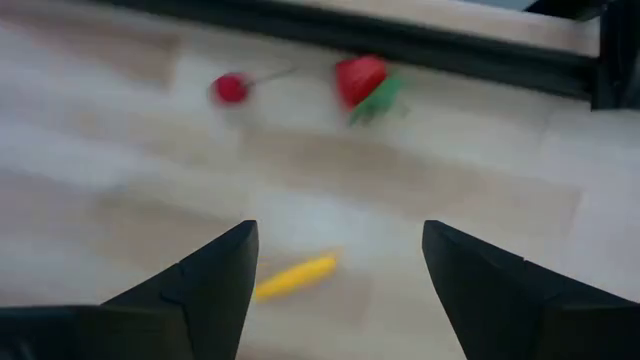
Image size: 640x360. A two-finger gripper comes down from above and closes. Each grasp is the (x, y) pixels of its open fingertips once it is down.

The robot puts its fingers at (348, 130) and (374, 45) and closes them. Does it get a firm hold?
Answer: Yes

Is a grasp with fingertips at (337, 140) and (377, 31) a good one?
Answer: Yes

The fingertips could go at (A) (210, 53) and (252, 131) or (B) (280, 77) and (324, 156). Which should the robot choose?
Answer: A

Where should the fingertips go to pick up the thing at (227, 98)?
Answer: [[224, 118], [246, 57]]

